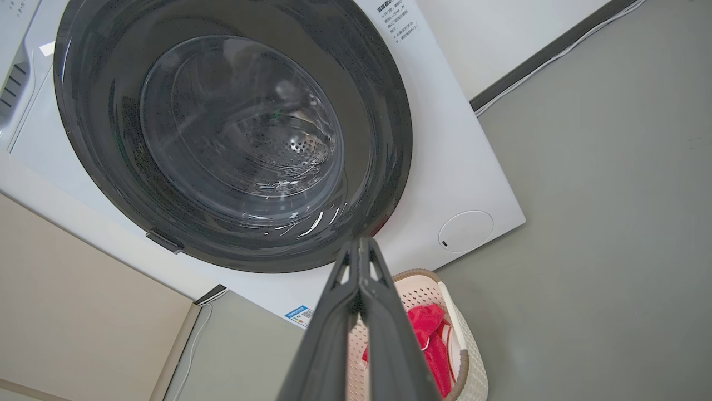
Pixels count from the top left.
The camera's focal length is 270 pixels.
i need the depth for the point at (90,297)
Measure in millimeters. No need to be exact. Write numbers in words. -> One thousand two hundred fifty-three millimetres
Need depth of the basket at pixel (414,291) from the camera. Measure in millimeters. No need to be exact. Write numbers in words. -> Five hundred thirty-one millimetres
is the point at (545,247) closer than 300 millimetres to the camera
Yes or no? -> No
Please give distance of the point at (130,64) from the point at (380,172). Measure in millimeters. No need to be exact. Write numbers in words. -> Three hundred sixty-seven millimetres
